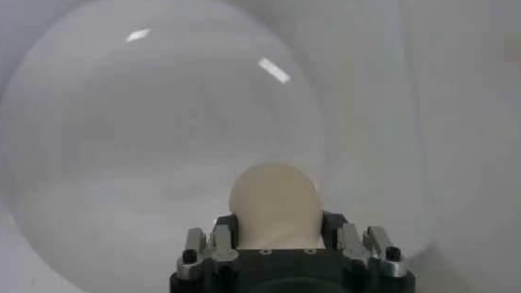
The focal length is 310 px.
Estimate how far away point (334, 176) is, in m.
0.385
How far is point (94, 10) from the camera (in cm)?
27.3
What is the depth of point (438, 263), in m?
0.458
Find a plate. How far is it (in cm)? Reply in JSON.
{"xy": [132, 139], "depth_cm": 29.2}
